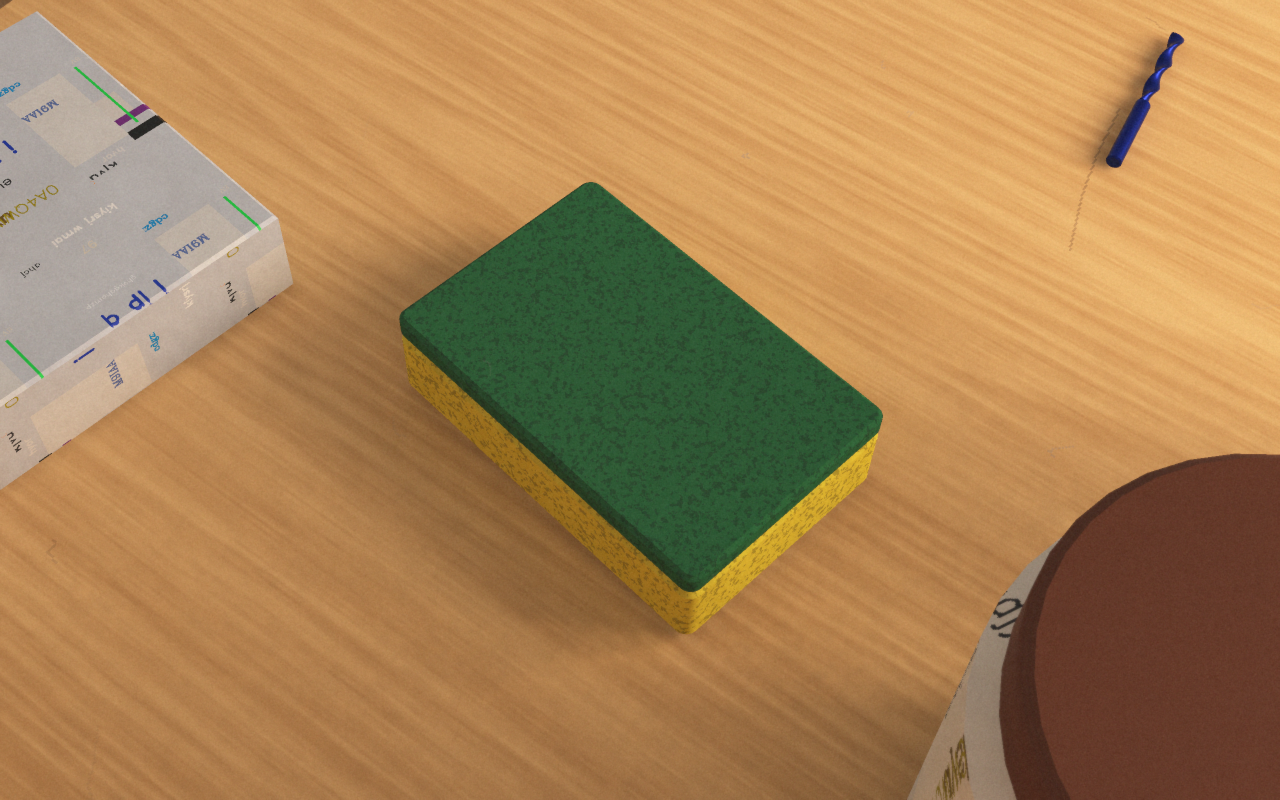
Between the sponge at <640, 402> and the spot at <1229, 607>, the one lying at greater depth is the sponge at <640, 402>.
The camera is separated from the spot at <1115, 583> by 227 millimetres.
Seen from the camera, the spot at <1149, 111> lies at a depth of 426 millimetres.
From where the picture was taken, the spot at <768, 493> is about 328 millimetres away.
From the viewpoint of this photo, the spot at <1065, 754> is 213 millimetres away.
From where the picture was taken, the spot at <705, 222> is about 401 millimetres away.
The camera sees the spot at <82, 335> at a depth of 345 millimetres.
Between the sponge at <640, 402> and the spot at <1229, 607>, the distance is 142 millimetres.
